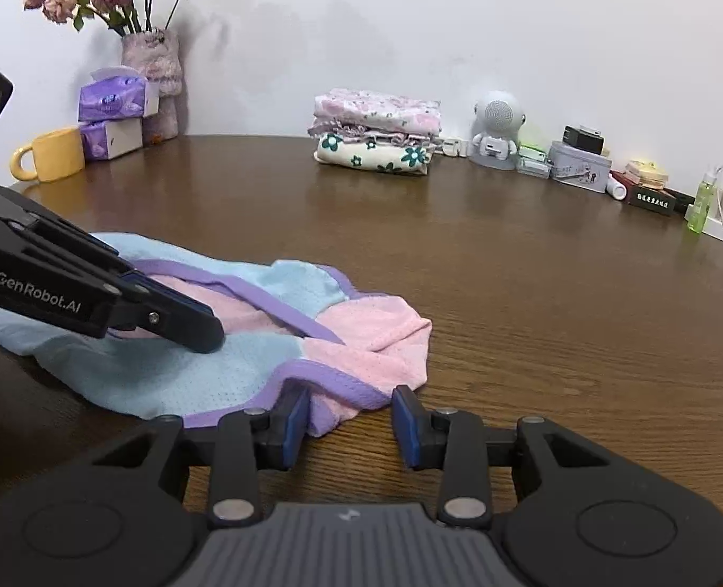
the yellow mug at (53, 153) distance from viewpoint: 18.8 inches
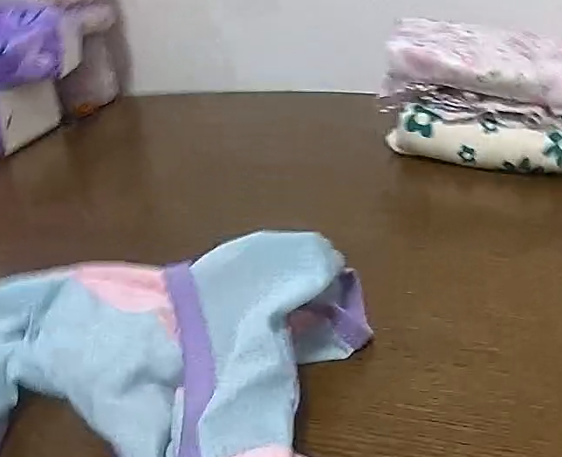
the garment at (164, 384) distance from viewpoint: 9.9 inches
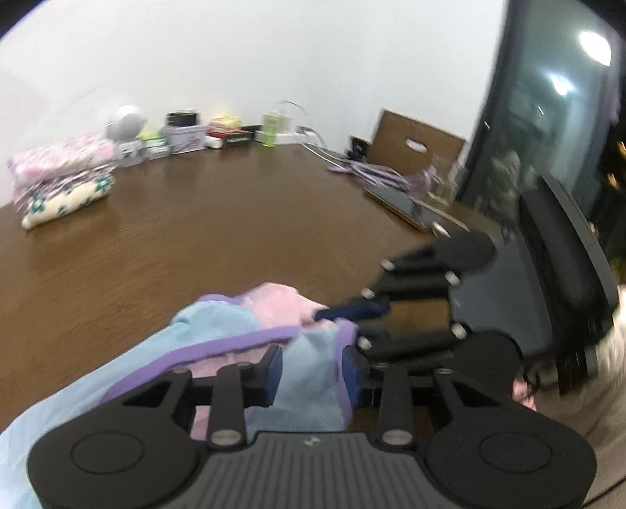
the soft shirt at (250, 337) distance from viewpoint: 7.9 inches
